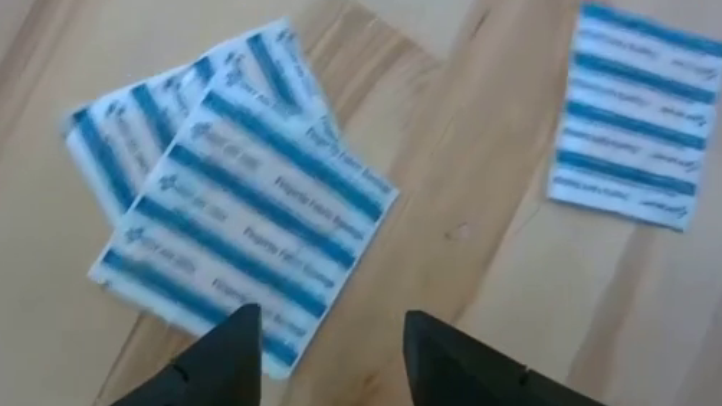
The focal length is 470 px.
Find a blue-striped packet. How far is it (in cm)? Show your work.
Location: (249, 223)
Edges: (187, 328), (309, 124)
Apparent size = sqrt((309 - 187)^2 + (328 - 124)^2) = 238 px
Physical size ≈ 6.4 cm
Depth = focal length * physical size / apparent size = 470 * 6.4 / 238 = 12.6 cm
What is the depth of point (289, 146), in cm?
12.7
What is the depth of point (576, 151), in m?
0.148
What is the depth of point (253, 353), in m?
0.087
